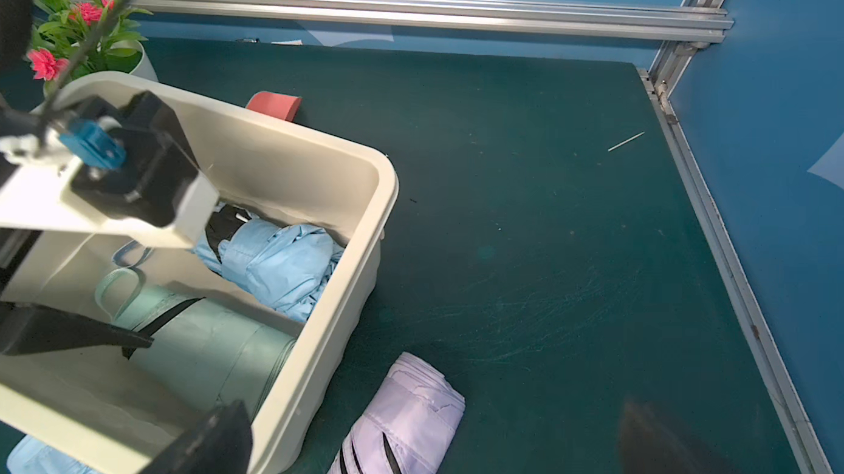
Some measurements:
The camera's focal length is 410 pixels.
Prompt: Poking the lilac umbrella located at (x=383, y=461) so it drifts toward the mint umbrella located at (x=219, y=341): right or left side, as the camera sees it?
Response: Right.

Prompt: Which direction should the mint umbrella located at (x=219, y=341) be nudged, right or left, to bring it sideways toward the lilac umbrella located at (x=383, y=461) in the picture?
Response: Right.

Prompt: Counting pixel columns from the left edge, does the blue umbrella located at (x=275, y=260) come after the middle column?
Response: No.

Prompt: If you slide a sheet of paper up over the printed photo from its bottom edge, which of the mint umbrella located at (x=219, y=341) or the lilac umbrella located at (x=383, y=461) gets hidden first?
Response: The lilac umbrella.

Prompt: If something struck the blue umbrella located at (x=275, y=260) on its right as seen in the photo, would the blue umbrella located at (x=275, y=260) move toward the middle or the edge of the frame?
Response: The edge.

